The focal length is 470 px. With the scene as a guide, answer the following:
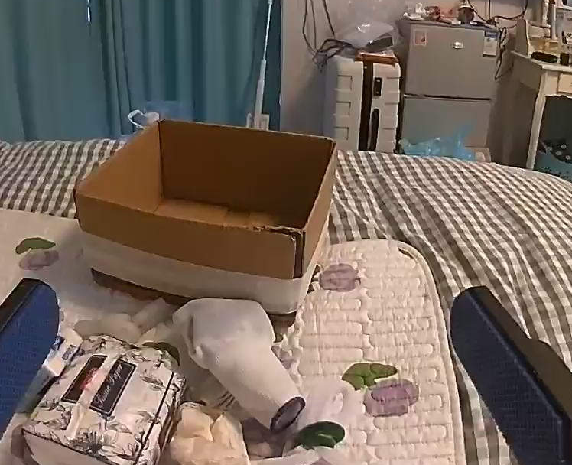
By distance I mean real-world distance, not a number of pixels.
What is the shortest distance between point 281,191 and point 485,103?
5.135 ft

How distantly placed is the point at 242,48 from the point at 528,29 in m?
1.382

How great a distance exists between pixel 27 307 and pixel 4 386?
19 millimetres

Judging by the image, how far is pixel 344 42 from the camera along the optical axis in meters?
1.852

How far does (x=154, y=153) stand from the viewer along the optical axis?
548mm

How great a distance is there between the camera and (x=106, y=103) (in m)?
2.275

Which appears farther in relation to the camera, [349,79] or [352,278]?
[349,79]

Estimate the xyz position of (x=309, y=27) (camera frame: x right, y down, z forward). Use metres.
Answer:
(0.117, -0.946, 2.044)

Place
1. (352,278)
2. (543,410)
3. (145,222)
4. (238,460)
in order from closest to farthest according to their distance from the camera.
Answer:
(543,410), (238,460), (145,222), (352,278)

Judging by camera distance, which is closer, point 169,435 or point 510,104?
point 169,435

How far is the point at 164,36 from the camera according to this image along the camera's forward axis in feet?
6.995

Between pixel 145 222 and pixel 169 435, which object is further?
pixel 145 222

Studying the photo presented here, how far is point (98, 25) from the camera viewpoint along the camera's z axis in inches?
80.12

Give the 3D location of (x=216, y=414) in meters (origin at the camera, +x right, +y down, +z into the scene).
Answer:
(-0.050, 0.141, 0.341)

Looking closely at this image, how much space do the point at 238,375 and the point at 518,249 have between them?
0.354 metres

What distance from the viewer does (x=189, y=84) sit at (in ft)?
7.350

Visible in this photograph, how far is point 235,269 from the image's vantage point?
397mm

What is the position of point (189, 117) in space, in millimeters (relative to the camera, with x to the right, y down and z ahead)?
(-488, -574, 2294)

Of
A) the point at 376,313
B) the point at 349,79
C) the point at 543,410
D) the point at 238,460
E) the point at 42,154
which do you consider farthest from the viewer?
the point at 349,79

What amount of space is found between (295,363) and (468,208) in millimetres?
321

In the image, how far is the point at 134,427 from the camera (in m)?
0.276

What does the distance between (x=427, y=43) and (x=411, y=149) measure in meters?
0.431

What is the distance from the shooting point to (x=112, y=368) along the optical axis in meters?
0.308
